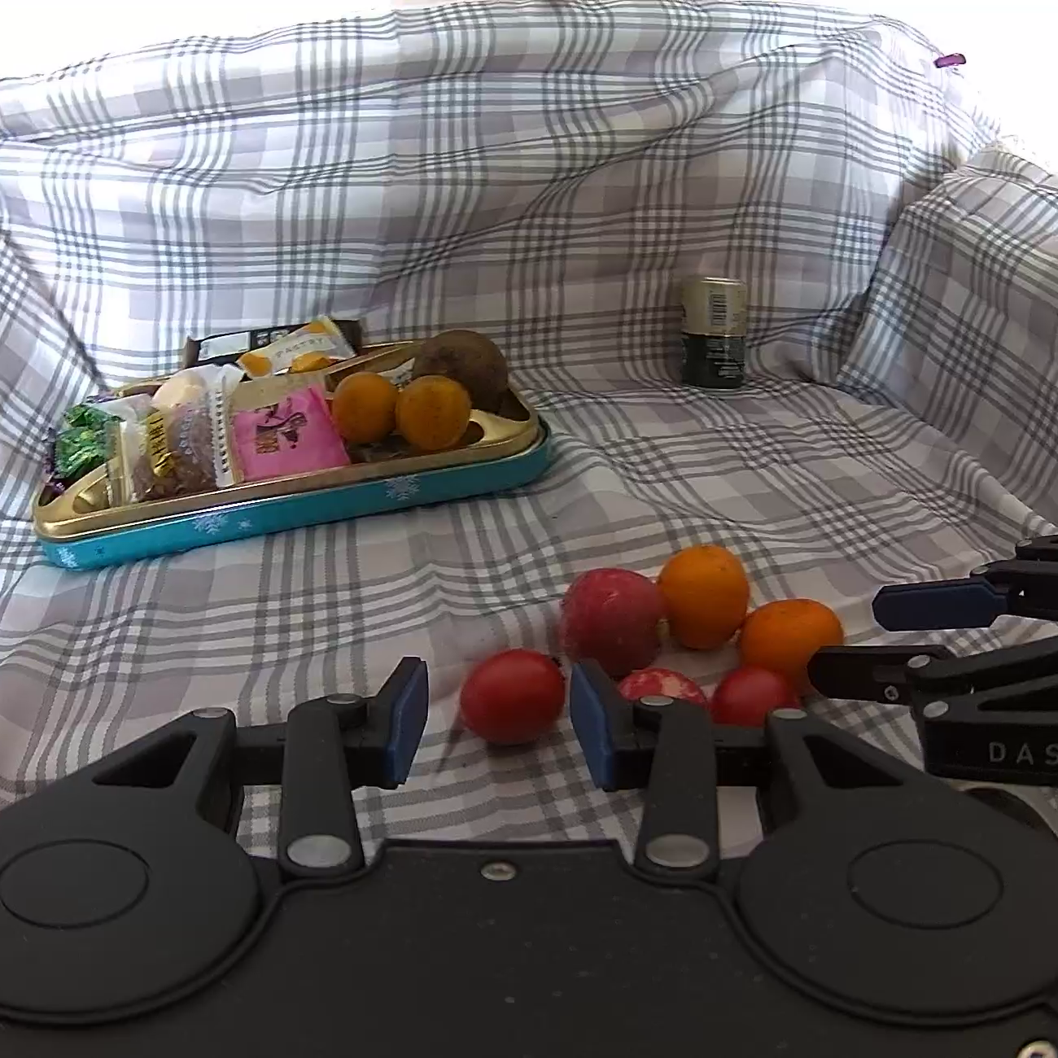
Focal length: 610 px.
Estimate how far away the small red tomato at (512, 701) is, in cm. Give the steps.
Physical size ≈ 3.2 cm
Edge pixels: (512, 649), (512, 745)
Size in the image = 745 - 649 = 96 px
Depth = focal length × physical size / size in the image = 610 × 3.2 / 96 = 20.3 cm
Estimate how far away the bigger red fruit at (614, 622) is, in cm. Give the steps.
Physical size ≈ 3.6 cm
Edge pixels: (560, 615), (659, 629)
Size in the image = √((659 - 560)² + (629 - 615)²) = 100 px
Depth = focal length × physical size / size in the image = 610 × 3.6 / 100 = 22.0 cm
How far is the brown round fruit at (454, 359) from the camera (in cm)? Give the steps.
Physical size ≈ 5.6 cm
Edge pixels: (422, 344), (508, 384)
Size in the image = √((508 - 422)² + (384 - 344)²) = 95 px
Depth = focal length × physical size / size in the image = 610 × 5.6 / 95 = 36.0 cm
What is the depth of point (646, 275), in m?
0.463
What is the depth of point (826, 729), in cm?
8.4
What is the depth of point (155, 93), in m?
0.296
